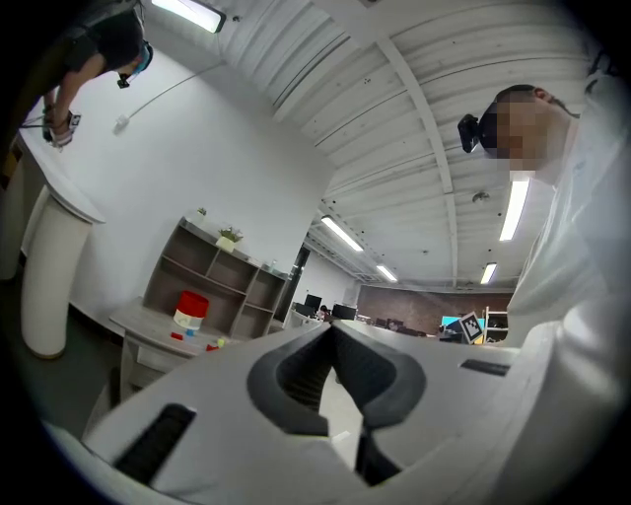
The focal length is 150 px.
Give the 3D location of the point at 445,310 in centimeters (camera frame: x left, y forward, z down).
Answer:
(-367.6, 353.2, 183.4)

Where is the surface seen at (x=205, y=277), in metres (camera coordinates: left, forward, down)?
(0.743, 0.796, 0.181)

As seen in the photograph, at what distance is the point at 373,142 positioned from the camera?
145.8 cm

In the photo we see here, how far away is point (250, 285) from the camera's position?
101.2 centimetres

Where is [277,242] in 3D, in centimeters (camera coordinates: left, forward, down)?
(40.7, 131.5, -6.5)

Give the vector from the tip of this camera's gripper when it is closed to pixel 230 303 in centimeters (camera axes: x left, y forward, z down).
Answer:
(71.7, 89.0, 36.3)

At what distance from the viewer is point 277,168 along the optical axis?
1.325m

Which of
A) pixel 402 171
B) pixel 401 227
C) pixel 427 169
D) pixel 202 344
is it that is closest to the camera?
pixel 202 344

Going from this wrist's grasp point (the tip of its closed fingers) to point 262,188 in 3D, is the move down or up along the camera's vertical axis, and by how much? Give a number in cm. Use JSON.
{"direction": "up", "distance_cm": 59.4}

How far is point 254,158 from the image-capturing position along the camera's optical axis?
1.164 metres

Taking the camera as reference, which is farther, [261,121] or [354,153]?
[354,153]

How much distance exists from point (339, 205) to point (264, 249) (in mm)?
1844

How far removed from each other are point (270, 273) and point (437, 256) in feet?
11.656

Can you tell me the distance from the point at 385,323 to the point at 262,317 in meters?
4.219

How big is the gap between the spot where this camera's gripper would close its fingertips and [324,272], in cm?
433.4

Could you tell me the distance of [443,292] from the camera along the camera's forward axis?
12.415ft

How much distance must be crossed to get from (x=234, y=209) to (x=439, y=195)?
2458 millimetres

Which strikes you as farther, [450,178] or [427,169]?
[427,169]

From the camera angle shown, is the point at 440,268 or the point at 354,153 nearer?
the point at 354,153

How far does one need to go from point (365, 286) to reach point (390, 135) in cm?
497.2

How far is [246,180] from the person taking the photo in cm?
112.5

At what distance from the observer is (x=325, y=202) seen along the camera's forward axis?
2693 millimetres

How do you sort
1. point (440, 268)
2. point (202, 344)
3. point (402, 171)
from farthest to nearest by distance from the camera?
point (440, 268) > point (402, 171) > point (202, 344)

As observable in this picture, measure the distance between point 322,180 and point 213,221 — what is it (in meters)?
1.306

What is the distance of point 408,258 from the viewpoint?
11.341 feet

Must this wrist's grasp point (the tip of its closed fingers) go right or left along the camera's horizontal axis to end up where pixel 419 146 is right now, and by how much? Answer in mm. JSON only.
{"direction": "right", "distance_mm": 1064}

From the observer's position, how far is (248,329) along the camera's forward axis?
105.6cm
